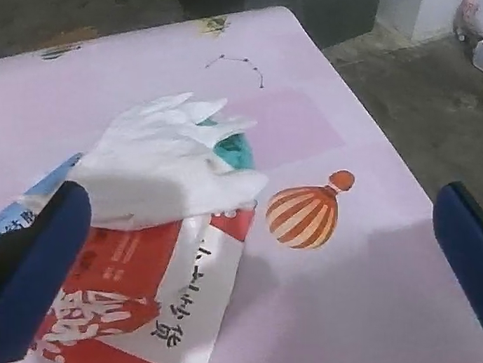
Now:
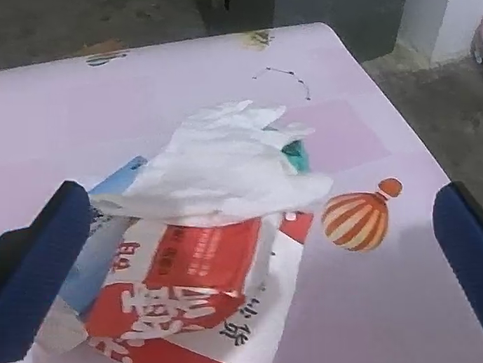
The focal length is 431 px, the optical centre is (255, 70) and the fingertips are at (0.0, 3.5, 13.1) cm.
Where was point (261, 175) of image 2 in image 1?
[185, 175]
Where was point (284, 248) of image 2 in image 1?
[221, 247]
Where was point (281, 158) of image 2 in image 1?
[209, 156]
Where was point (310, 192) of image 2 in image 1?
[238, 192]
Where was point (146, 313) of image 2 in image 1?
[63, 316]
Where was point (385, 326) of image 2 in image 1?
[328, 327]
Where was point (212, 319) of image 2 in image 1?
[130, 323]
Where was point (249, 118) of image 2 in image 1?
[184, 112]
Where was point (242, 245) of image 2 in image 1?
[157, 249]
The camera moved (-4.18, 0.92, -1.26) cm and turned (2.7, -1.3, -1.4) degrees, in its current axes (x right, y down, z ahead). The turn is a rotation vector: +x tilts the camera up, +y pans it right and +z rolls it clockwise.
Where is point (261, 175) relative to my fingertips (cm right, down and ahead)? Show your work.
Same point in image 1: (185, 175)
Lens distortion: small
Without the rotation = (185, 175) rotated by (-2.7, 1.3, 1.4) degrees = (191, 195)
Shift in x = 191 - 261 = -70 px
Pixels from centre = 191 - 255 = -64 px
Depth = (focal length * move right - pixels from centre * move ahead) / shift = (431 * (-4.18) - (-64) * (-1.26)) / (-70) = (-1801.58 - 80.64) / (-70) = -1882.22 / (-70) = 26.9 cm
Right of the camera = (x - centre x) * depth / focal length = (261 - 255) * 26.9 / 431 = 0.4 cm
Down from the camera = (y - centre y) * depth / focal length = (175 - 70) * 26.9 / 431 = 6.6 cm
Offset = (right, down, depth) - fingertips = (0.4, 6.6, 26.9) - (0.0, 3.5, 13.1) = (0.4, 3.1, 13.8) cm
Between the fingers? no
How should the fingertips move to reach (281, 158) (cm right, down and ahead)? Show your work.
Same point in image 1: (209, 156)
Lens distortion: small
Without the rotation = (209, 156) rotated by (-2.7, 1.3, 1.4) degrees = (216, 176)
Shift in x = 216 - 281 = -65 px
Pixels from centre = 216 - 255 = -39 px
Depth = (focal length * move right - pixels from centre * move ahead) / shift = (431 * (-4.18) - (-39) * (-1.26)) / (-65) = (-1801.58 - 49.14) / (-65) = -1850.72 / (-65) = 28.5 cm
Right of the camera = (x - centre x) * depth / focal length = (281 - 255) * 28.5 / 431 = 1.7 cm
Down from the camera = (y - centre y) * depth / focal length = (158 - 70) * 28.5 / 431 = 5.8 cm
Offset = (right, down, depth) - fingertips = (1.7, 5.8, 28.5) - (0.0, 3.5, 13.1) = (1.7, 2.3, 15.4) cm
Between the fingers? no
